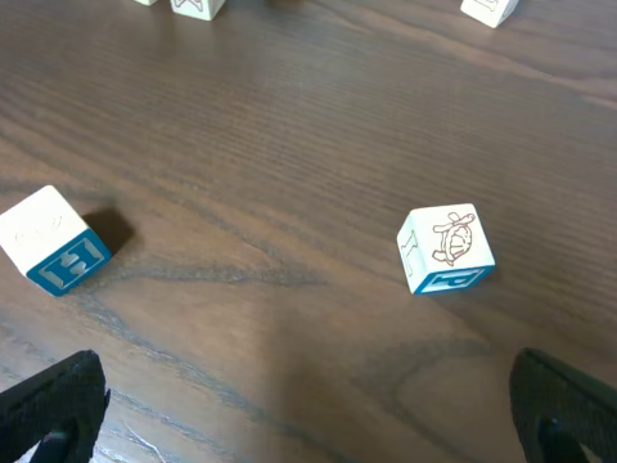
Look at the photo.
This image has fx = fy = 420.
(1) Sideways distance, fingertips to the block at (52, 245)? Give it in cm. Leave out the unit. Count right as positive.
Solution: -10.1
(2) Depth estimate for the block at (52, 245), please. Give it in cm. Leave out the unit.
Solution: 16.7
